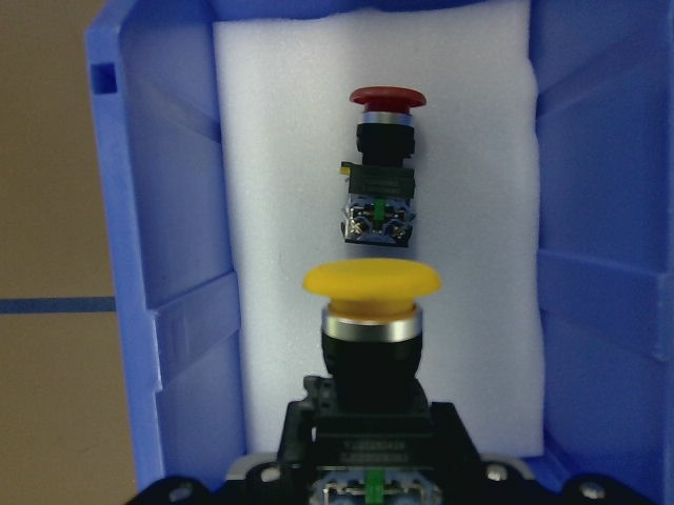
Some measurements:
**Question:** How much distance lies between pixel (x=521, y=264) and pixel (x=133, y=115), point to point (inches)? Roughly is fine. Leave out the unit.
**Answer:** 8

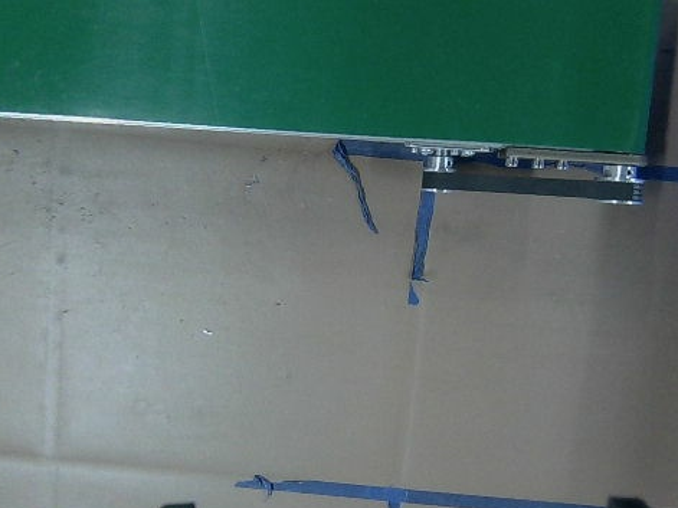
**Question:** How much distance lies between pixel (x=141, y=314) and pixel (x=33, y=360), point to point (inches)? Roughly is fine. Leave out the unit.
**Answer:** 3

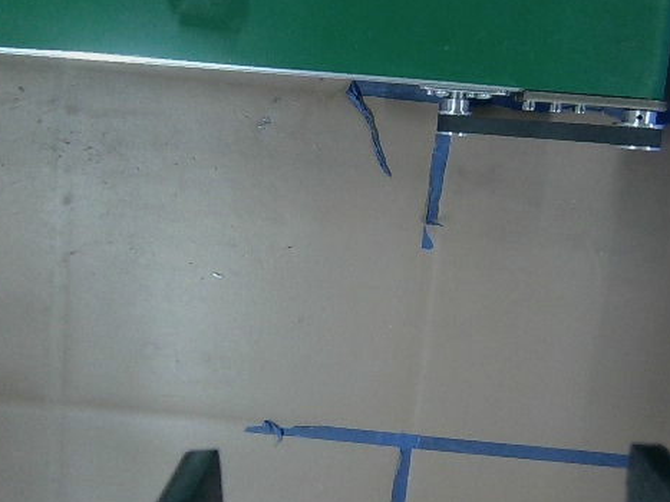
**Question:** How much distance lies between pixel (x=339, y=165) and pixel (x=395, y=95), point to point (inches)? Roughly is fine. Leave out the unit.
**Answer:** 2

